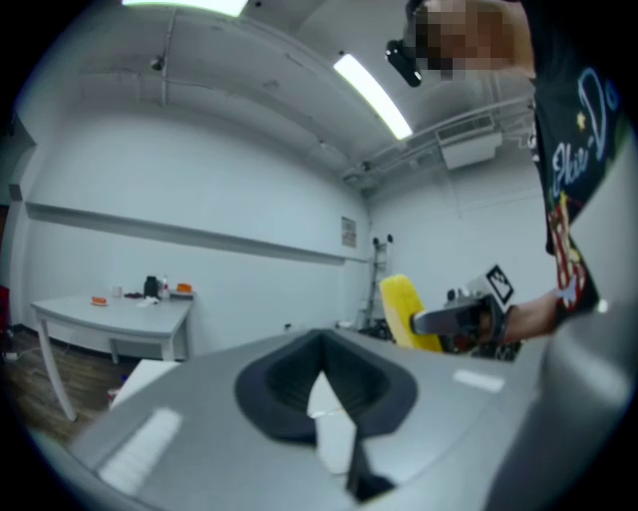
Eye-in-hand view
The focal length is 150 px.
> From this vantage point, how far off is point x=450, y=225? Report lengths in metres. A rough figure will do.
2.07
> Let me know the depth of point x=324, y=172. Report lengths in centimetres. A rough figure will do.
259
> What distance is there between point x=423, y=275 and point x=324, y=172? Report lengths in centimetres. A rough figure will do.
260
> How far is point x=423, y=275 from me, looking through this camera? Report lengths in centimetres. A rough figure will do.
236
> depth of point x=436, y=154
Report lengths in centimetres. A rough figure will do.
209
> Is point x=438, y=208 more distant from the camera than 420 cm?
no
